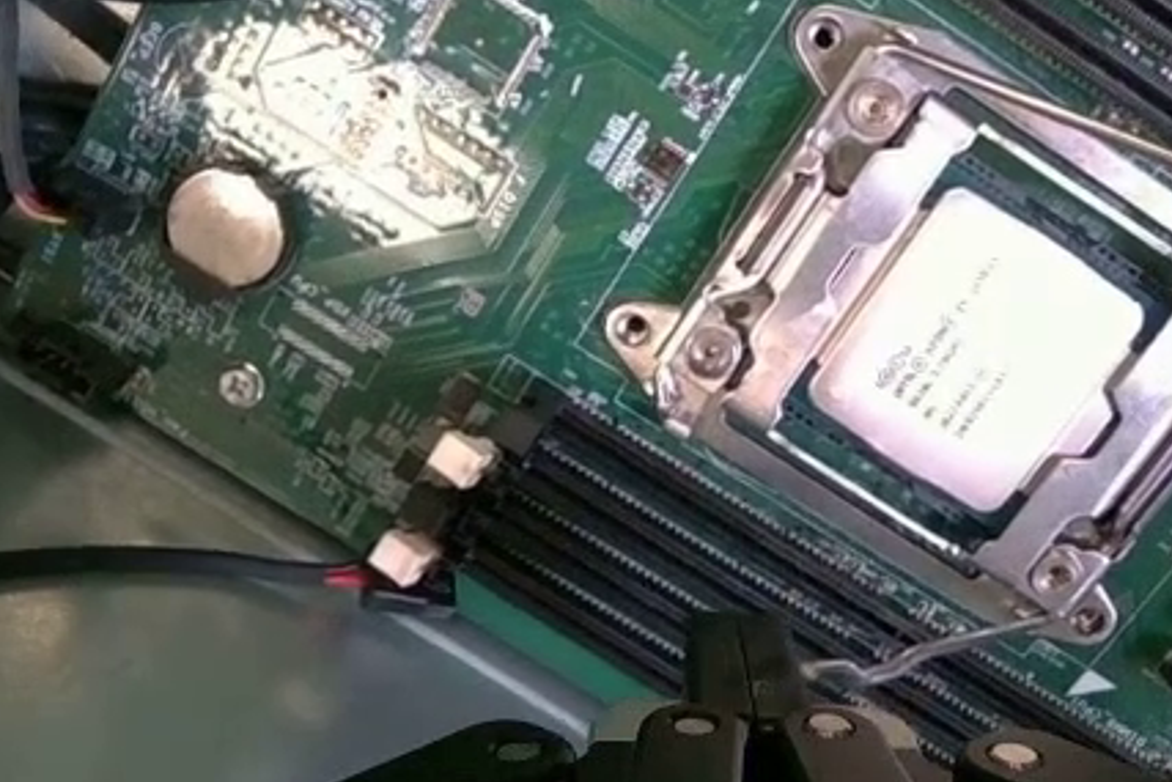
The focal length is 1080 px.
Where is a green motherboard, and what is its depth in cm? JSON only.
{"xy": [465, 45], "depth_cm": 17.3}
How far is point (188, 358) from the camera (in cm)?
19.0
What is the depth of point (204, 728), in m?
0.192
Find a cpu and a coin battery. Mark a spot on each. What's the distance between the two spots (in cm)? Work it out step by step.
Cpu: pixel (983, 355), depth: about 17.0 cm
Coin battery: pixel (229, 223), depth: about 17.8 cm
Difference across the image: about 12.4 cm
Depth difference = 17.8 - 17.0 = 0.8 cm
Straight-line distance = sqrt(difference across the image^2 + depth difference^2) = sqrt(12.4^2 + 0.8^2) = 12.4 cm
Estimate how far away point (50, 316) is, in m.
0.190
